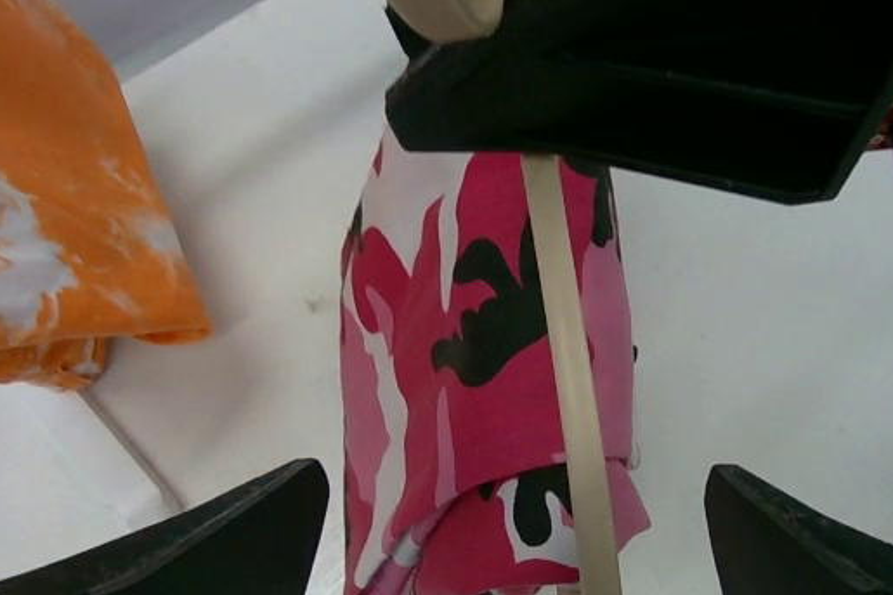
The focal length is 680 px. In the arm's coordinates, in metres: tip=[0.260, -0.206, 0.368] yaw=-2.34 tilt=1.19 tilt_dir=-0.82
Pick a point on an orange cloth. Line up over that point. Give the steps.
Orange cloth: at (73, 198)
Where the gripper would land: (499, 515)
Gap right in the image ≈ -0.216 m
Gap up in the image ≈ 0.170 m
Image right, in the arm's axes = (cos(yaw), sin(yaw)) = (cos(-2.34), sin(-2.34)) = (-0.696, -0.718)
Image up, in the arm's axes = (-sin(yaw), cos(yaw)) = (0.718, -0.696)
Move = gap right × image right + gap up × image up = -0.216 × (-0.696, -0.718) + 0.170 × (0.718, -0.696) = (0.272, 0.037) m
Goal = tip + move = (0.260, -0.206) + (0.272, 0.037) = (0.532, -0.169) m
Length of the move = √(0.272² + 0.037²) = 0.275 m
Lined up before the move (within 0.02 m)? 0.275 ≥ 0.02, so no
